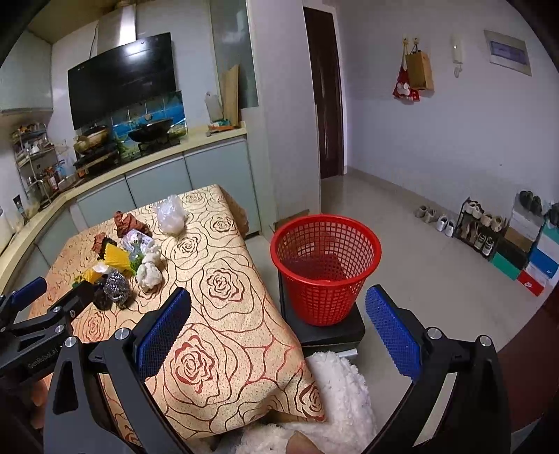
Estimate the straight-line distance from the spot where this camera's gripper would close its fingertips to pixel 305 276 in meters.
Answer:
0.403

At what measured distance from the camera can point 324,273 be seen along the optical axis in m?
0.525

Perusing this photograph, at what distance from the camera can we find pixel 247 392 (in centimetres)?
18.5

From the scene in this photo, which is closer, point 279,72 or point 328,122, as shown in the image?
point 279,72

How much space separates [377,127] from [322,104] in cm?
62.3

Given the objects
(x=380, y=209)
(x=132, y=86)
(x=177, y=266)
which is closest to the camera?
(x=177, y=266)

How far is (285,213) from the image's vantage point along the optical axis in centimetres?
126.3

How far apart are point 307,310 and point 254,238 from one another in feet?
3.940

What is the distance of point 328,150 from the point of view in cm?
226.1

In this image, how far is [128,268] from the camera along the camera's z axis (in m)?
0.338

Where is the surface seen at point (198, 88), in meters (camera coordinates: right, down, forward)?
(-0.617, -1.095, 1.333)

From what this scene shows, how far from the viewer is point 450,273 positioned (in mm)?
1017

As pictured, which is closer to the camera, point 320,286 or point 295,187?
point 320,286

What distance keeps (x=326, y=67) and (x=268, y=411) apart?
8.314ft

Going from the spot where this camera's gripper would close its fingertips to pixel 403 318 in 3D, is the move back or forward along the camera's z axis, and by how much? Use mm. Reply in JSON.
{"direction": "back", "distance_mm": 55}

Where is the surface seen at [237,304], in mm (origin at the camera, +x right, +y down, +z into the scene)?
(-58, 107, 289)

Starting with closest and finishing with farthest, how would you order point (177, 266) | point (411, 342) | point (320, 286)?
point (411, 342), point (320, 286), point (177, 266)

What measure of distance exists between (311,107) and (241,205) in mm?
754

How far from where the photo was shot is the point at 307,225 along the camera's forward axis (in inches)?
18.58

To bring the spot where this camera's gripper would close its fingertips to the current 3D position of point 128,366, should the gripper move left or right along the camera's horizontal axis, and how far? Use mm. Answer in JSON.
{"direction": "left", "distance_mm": 50}

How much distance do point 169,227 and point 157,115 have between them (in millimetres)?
1391

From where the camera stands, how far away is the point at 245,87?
99.0 centimetres

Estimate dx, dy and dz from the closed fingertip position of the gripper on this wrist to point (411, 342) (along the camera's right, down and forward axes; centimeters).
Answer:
(4.9, 0.6, -6.8)

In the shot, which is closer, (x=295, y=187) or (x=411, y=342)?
(x=411, y=342)

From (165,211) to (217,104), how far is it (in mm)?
1334

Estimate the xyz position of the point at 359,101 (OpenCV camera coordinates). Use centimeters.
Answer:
(86.2, -135.3, 186.6)

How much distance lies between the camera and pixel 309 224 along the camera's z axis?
472mm
